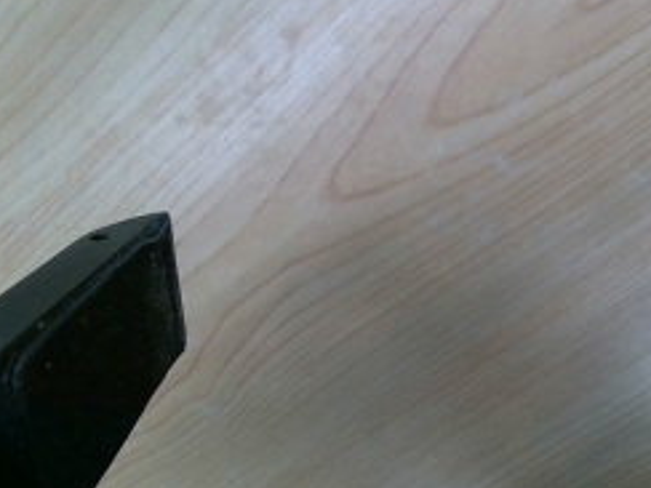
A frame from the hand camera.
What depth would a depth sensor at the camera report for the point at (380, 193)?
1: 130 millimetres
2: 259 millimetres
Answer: 1
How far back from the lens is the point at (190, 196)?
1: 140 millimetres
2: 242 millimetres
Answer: 1
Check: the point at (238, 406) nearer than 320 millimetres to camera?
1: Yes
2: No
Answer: 1
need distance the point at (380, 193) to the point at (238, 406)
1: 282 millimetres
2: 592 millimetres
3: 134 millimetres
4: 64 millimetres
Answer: 4
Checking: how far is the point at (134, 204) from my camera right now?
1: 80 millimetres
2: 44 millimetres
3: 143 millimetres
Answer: 3
